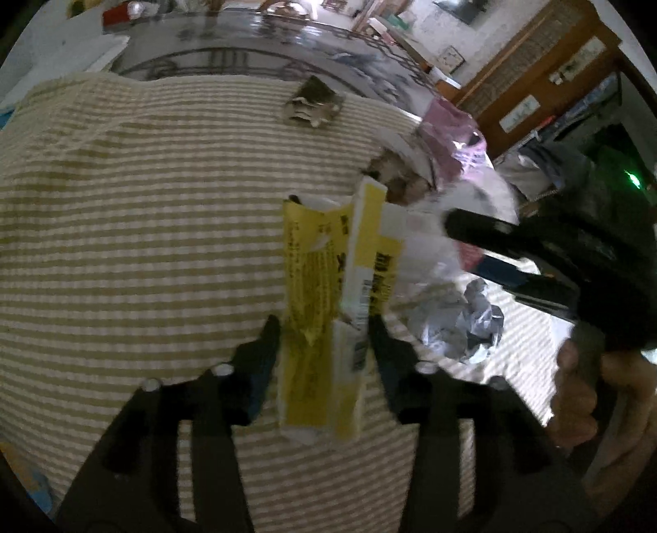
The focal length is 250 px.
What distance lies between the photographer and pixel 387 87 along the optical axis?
1.112 ft

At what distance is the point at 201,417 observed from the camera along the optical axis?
0.055 meters

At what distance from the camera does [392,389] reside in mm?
75

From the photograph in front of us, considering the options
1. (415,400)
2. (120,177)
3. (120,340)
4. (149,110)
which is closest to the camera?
(415,400)

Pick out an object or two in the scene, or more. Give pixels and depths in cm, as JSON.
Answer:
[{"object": "checked cloth", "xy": [143, 213], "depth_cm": 13.7}]

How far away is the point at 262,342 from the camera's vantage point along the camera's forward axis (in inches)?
3.75

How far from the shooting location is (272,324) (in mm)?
109

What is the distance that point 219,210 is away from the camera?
0.161 metres

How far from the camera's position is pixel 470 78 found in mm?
1787

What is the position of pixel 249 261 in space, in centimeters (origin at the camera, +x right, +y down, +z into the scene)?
(-5.0, 0.3, 15.8)

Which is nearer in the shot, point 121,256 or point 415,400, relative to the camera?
point 415,400

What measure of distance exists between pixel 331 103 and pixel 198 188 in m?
0.153

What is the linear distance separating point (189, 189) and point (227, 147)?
0.165ft

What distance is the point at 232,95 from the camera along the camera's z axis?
20.4 cm

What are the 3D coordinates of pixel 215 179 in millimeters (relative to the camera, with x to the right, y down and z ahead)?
(-82, -58, 167)

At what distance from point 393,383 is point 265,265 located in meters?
0.112

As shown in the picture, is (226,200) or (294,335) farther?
(226,200)

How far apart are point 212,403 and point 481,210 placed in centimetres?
16.9
